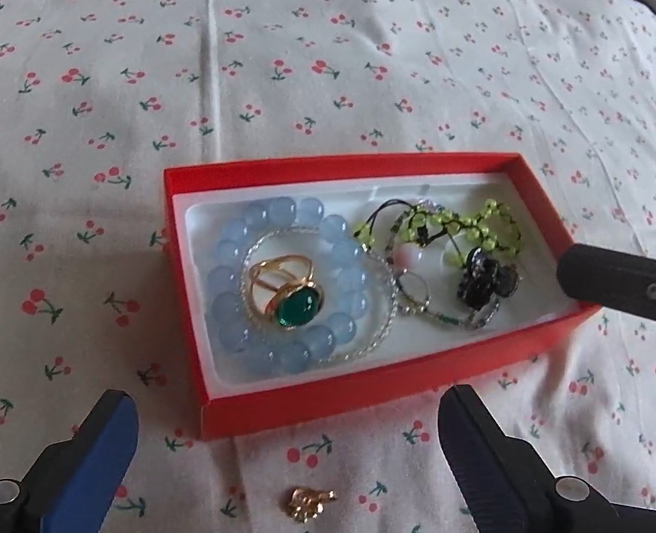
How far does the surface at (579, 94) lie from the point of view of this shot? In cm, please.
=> 39.3 cm.
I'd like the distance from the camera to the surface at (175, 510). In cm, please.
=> 15.6 cm.
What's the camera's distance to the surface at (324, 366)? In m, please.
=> 0.165 m.
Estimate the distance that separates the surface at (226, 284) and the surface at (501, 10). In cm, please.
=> 41.1 cm.
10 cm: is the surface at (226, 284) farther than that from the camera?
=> Yes.
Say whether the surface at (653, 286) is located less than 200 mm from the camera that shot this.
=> Yes.
